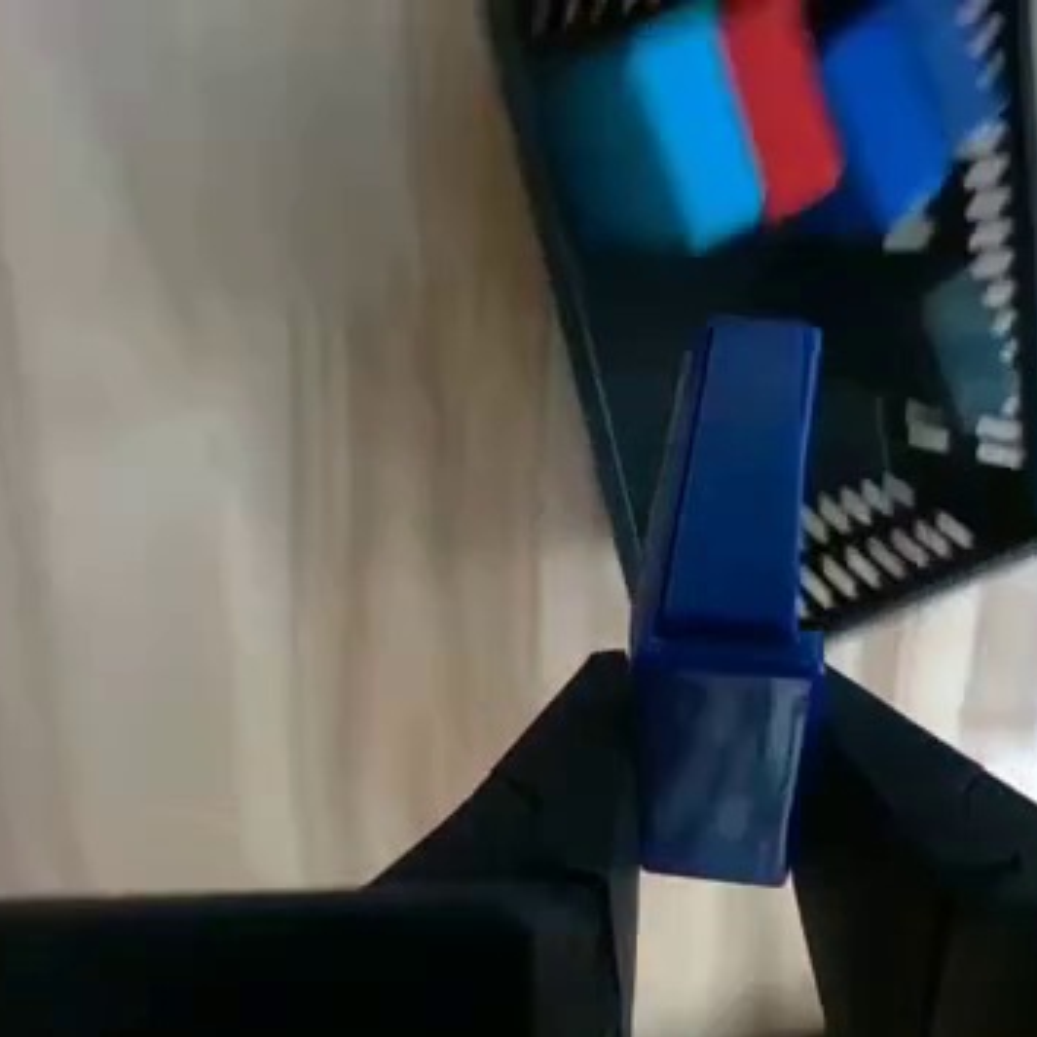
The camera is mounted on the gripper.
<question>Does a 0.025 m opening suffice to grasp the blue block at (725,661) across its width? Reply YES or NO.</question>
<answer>YES</answer>
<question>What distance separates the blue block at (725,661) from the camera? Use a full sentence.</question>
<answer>The estimated depth of the blue block at (725,661) from the camera is 0.083 m.</answer>
